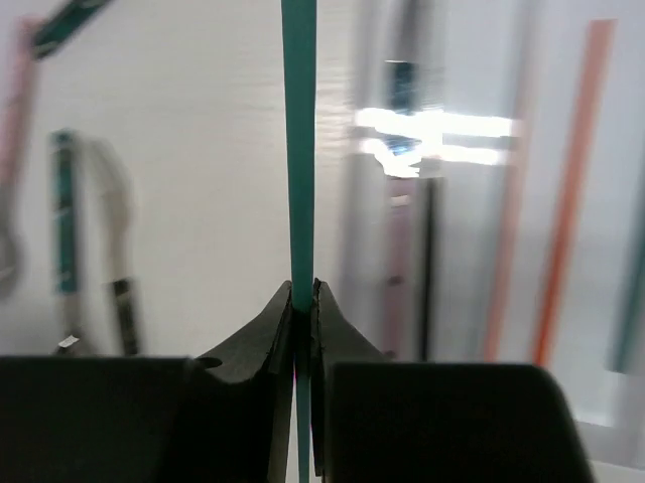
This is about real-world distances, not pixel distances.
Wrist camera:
Between the spot at (450, 314) and the spot at (376, 175), the distance is 4 inches.
Looking at the spot at (376, 175) and the spot at (206, 361), what sits nearer the lens is the spot at (206, 361).
The spot at (616, 44) has a depth from the camera of 8 inches.
In camera coordinates, the spot at (76, 114) has a depth of 11 inches.
The spot at (427, 24) is at a depth of 8 inches.
Relative to the camera, the spot at (450, 314) sits at a depth of 9 inches.
In this image, the depth of the spot at (425, 154) is roughly 9 inches.
